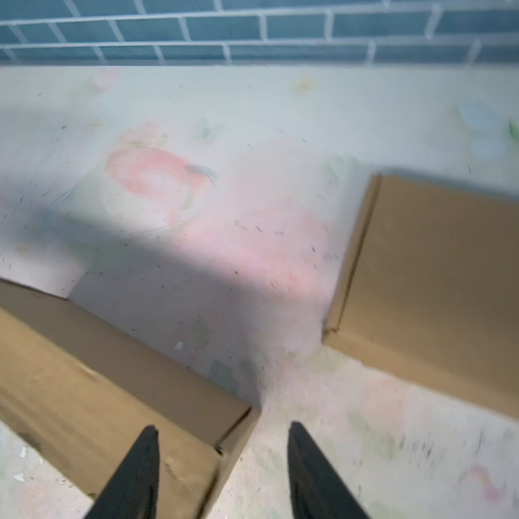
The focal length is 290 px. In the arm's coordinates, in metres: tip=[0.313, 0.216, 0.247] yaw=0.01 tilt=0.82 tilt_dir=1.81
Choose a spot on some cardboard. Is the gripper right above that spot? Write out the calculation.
Cardboard: at (481, 298)
Going straight down, the gripper lands at: (269, 397)
Error right in the image ≈ 0.189 m
Error up in the image ≈ 0.078 m
Image right, in the arm's axes = (cos(yaw), sin(yaw)) = (cos(0.01), sin(0.01)) = (1.000, 0.010)
Image up, in the arm's axes = (-sin(yaw), cos(yaw)) = (-0.010, 1.000)
Move = error right × image right + error up × image up = 0.189 × (1.000, 0.010) + 0.078 × (-0.010, 1.000) = (0.188, 0.080) m
Goal = tip + move = (0.313, 0.216) + (0.188, 0.080) = (0.501, 0.296) m
Distance to move = √(0.188² + 0.080²) = 0.204 m
Lined up (within 0.02 m)? 0.204 ≥ 0.02, so no
